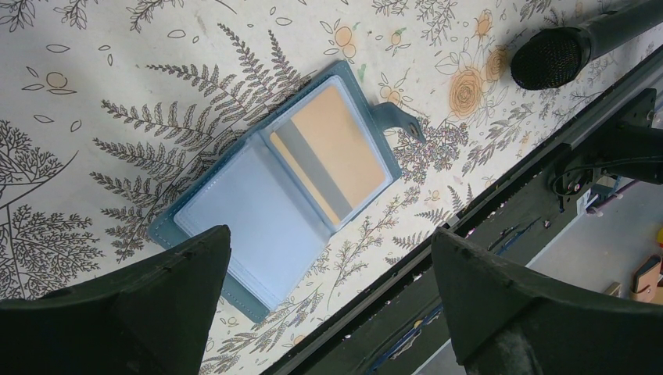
Which sits in front relative to the camera, the spot at x=132, y=357 or the spot at x=596, y=189? Return JSON.
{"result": "spot at x=132, y=357"}
How far does the spot at x=16, y=277 lie from the point of view of this shot? (in mm) Return JSON.
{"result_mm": 170}
How far is it from the spot at x=176, y=258 over to the spot at x=127, y=62? (in mm) Return JSON.
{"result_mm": 119}
Depth estimate for the spot at x=400, y=294, please. (in mm) Return JSON.
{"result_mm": 326}
